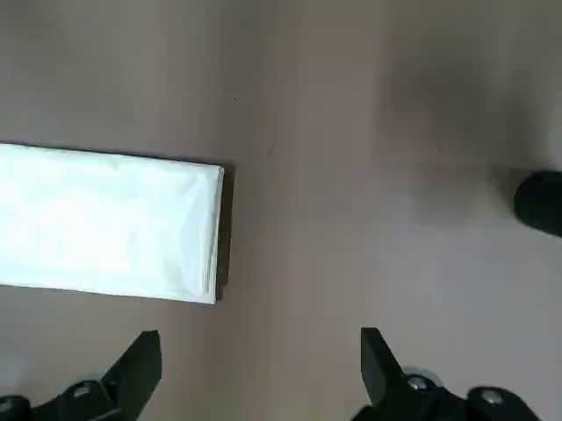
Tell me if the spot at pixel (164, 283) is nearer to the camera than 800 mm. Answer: yes
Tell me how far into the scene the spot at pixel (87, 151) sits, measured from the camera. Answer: around 557 mm
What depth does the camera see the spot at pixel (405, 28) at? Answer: around 510 mm
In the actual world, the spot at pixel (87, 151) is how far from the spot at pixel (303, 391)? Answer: around 566 mm
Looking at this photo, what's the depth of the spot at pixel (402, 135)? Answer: around 538 mm
